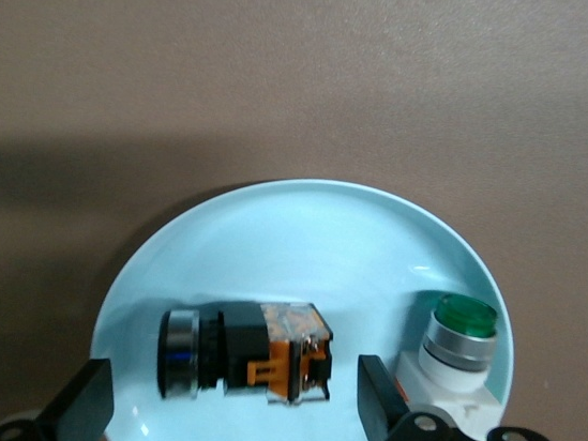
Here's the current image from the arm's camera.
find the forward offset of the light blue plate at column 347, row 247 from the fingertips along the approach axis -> Approx. 2.1 cm.
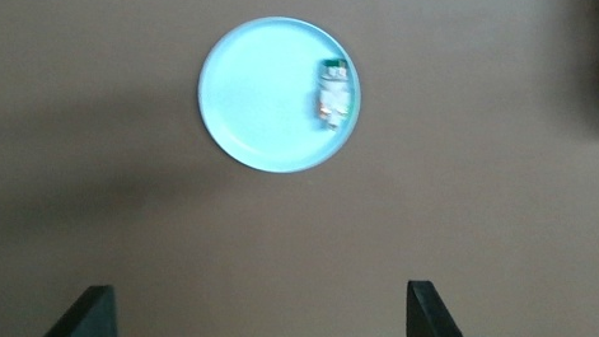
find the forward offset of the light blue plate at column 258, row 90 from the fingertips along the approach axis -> Approx. 42.6 cm.
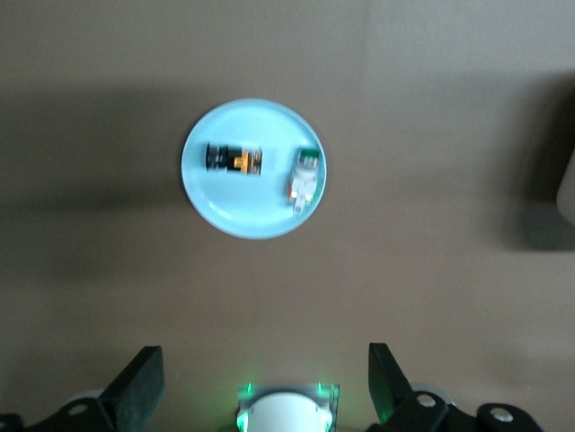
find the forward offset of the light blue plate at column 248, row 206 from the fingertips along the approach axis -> Approx. 32.1 cm.
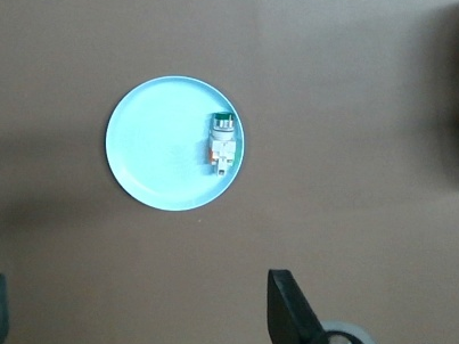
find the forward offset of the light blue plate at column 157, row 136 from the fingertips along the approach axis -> Approx. 43.8 cm.
